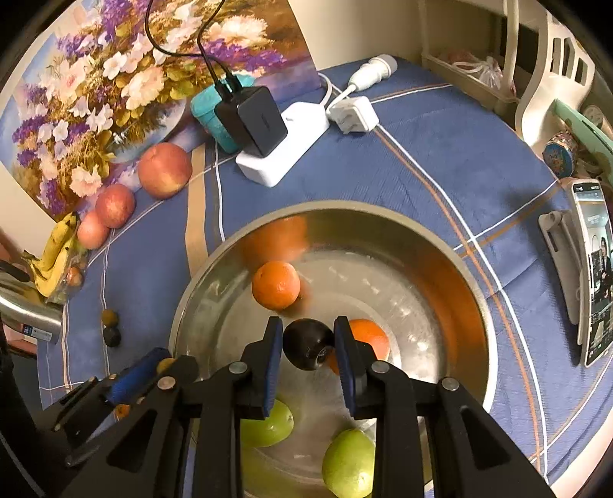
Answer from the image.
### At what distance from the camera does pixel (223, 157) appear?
278 millimeters.

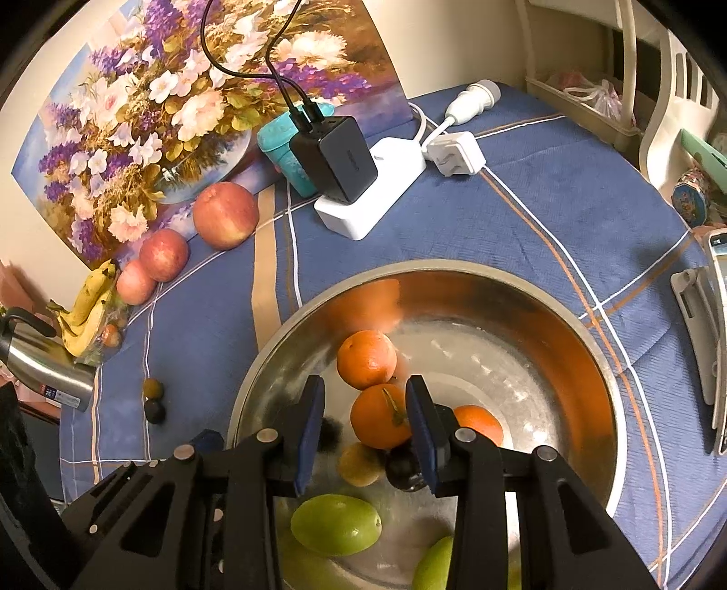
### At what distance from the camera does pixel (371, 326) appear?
185 millimeters.

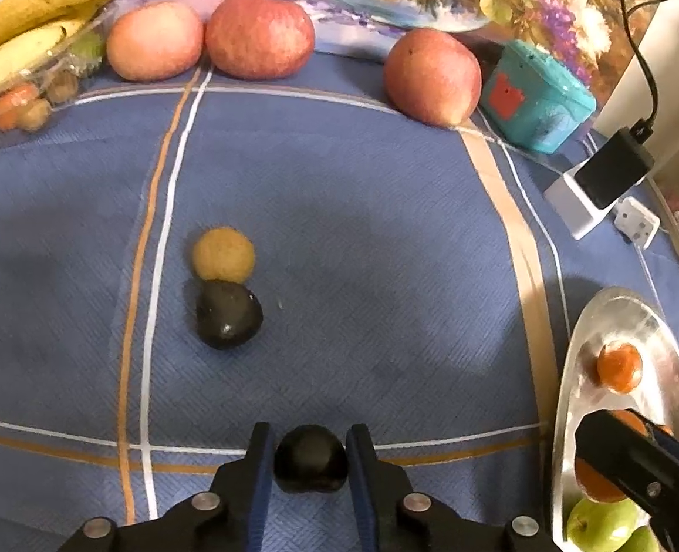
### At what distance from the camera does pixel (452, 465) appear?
140 millimeters.

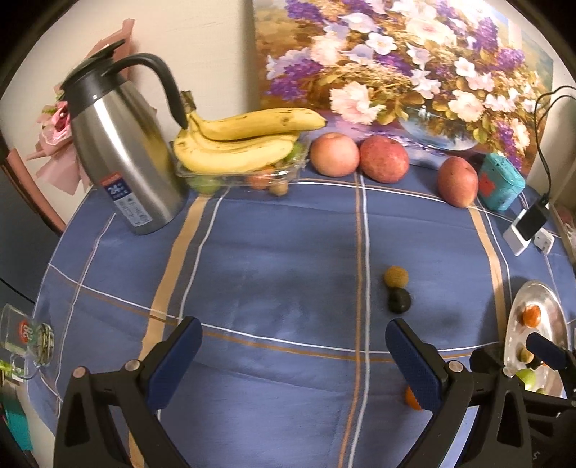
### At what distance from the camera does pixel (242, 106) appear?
354 millimeters.

